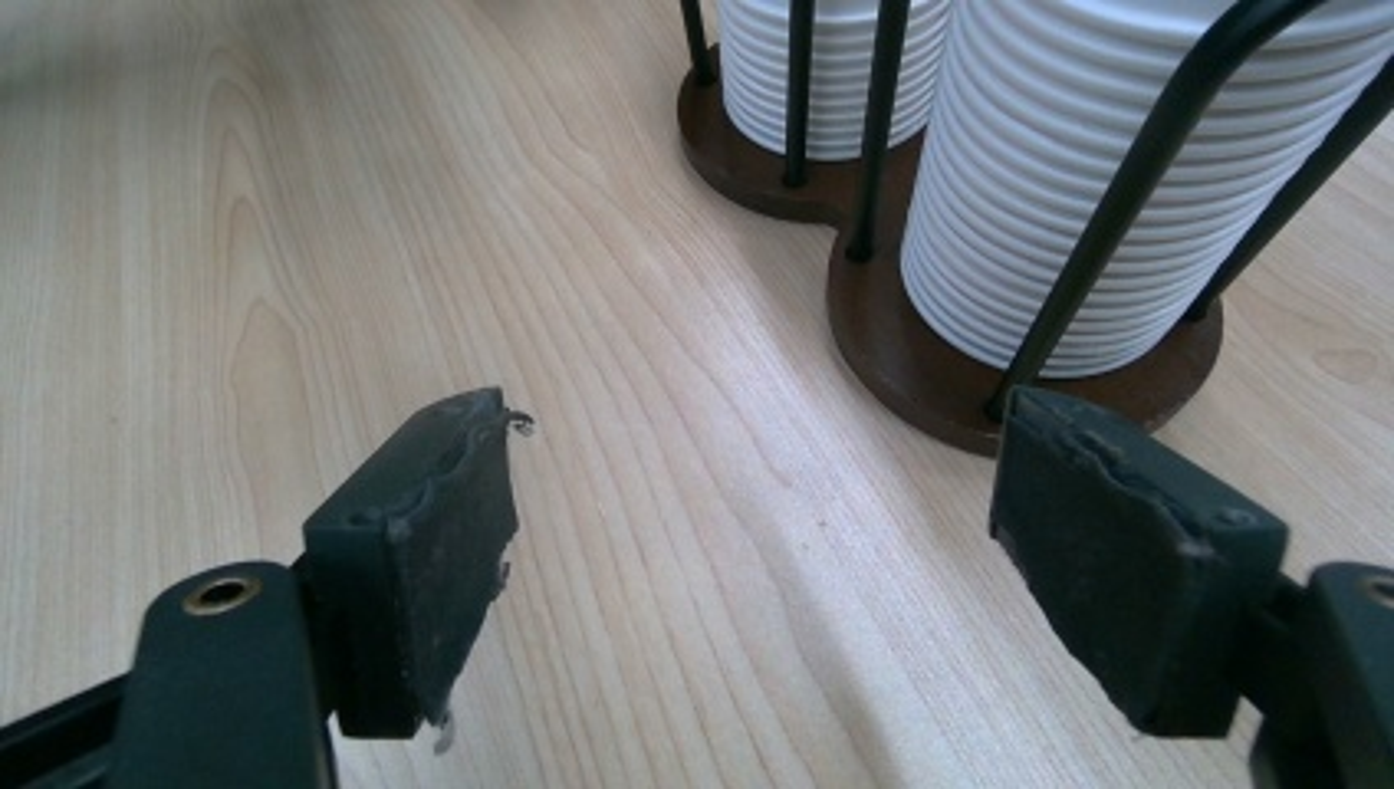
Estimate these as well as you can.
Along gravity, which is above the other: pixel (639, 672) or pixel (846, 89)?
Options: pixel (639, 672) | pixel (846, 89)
pixel (846, 89)
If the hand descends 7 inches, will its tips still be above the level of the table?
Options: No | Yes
No
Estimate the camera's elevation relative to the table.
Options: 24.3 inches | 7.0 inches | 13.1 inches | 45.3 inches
7.0 inches
